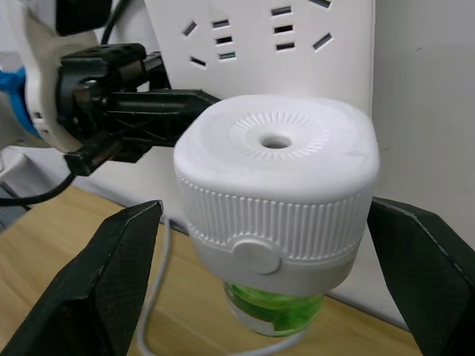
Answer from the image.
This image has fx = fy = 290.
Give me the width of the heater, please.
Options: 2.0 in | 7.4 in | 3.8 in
2.0 in
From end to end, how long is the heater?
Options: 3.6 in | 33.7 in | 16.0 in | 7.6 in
3.6 in
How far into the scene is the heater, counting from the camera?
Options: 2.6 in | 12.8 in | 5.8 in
2.6 in
